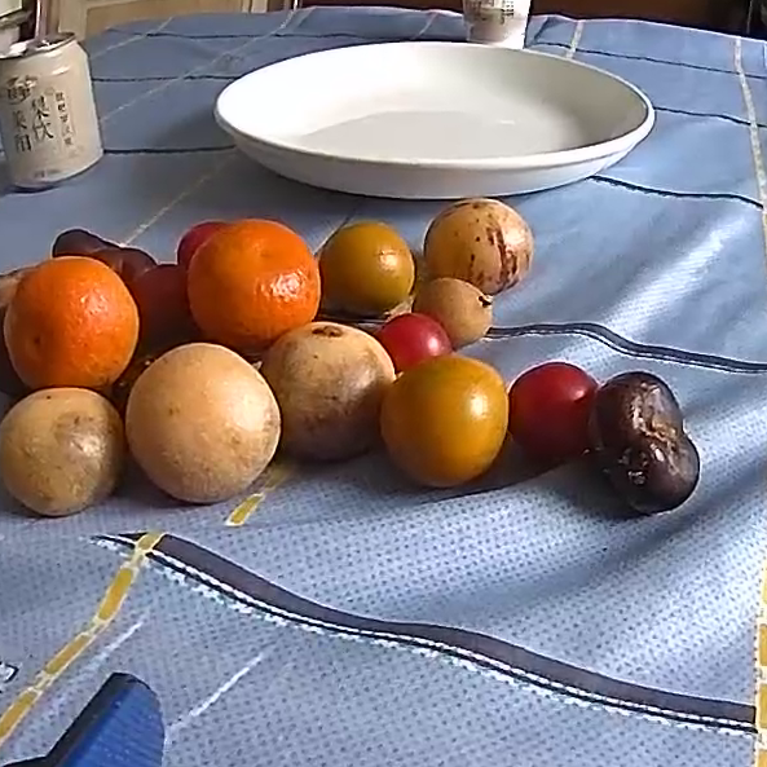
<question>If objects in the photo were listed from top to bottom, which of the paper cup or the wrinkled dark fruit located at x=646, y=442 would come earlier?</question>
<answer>the paper cup</answer>
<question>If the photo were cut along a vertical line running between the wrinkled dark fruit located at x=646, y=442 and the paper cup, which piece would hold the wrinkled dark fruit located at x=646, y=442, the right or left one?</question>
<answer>right</answer>
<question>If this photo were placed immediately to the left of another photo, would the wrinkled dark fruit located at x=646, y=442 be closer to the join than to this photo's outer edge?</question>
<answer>yes</answer>
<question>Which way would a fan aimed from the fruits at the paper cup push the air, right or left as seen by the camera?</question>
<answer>right</answer>
